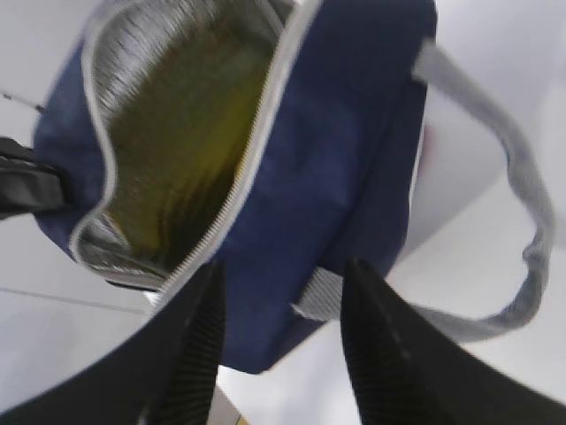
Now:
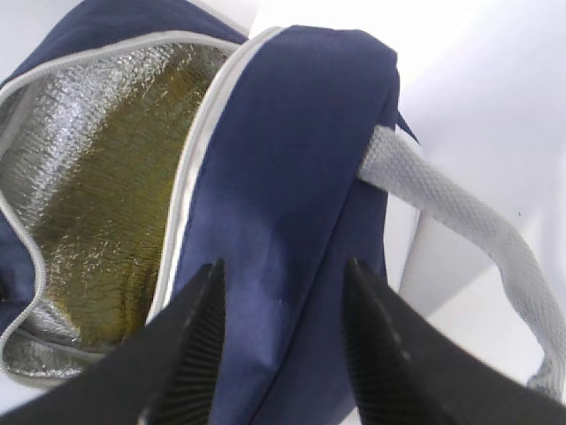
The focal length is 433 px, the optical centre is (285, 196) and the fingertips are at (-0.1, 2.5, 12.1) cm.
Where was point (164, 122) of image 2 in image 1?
[209, 64]
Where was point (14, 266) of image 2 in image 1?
[87, 170]
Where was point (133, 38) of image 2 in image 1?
out of view
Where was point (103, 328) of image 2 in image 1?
[145, 244]
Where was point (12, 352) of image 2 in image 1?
[83, 250]
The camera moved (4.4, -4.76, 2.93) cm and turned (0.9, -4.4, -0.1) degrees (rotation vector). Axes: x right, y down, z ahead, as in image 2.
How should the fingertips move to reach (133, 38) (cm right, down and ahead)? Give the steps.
Match in image 1: out of view, so can't triangulate
Depth: about 19.7 cm
Right of the camera = (x - centre x) * depth / focal length = (133 - 285) * 19.7 / 433 = -6.9 cm
Down from the camera = (y - centre y) * depth / focal length = (38 - 196) * 19.7 / 433 = -7.2 cm
Offset = (right, down, depth) - fingertips = (-6.9, -7.2, 19.7) - (-0.1, 2.5, 12.1) = (-6.8, -9.7, 7.6) cm
Between the fingers? no
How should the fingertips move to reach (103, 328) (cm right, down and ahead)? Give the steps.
Match in image 1: (145, 244)
Lens distortion: small
With the camera's turn undone = (145, 244) rotated by (-0.9, 4.4, 0.1) degrees = (181, 250)
Parallax in x = 181 - 103 = 78 px
Pixels from centre = 181 - 285 = -104 px
Depth = (focal length * move right - pixels from centre * move ahead) / parallax = (433 * 4.4 - (-104) * 2.93) / 78 = (1905.2 - (-304.72)) / 78 = 2209.92 / 78 = 28.3 cm
Right of the camera = (x - centre x) * depth / focal length = (103 - 285) * 28.3 / 433 = -11.9 cm
Down from the camera = (y - centre y) * depth / focal length = (328 - 196) * 28.3 / 433 = 8.6 cm
Offset = (right, down, depth) - fingertips = (-11.9, 8.6, 28.3) - (-0.1, 2.5, 12.1) = (-11.8, 6.1, 16.2) cm
Between the fingers? no
